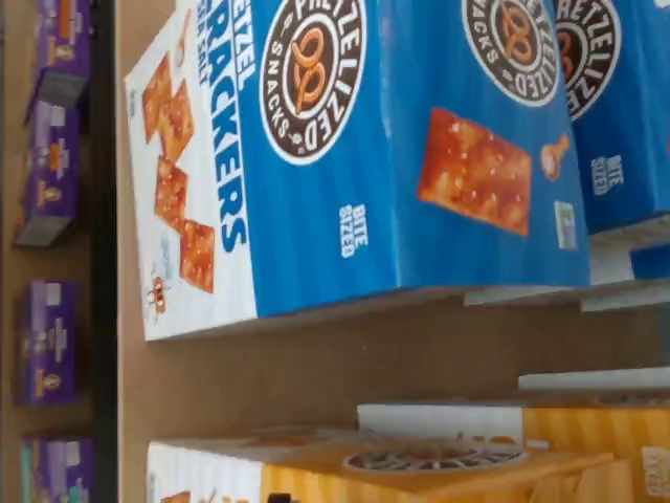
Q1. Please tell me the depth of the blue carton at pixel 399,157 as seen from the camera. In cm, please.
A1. Estimated at 15.2 cm.

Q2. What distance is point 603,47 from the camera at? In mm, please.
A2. Depth: 237 mm.

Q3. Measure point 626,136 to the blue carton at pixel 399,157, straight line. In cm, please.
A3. About 11.5 cm, straight-line.

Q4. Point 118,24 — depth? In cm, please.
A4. Roughly 34.6 cm.

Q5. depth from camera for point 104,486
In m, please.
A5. Maybe 0.334 m.

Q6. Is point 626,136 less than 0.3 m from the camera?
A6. Yes.

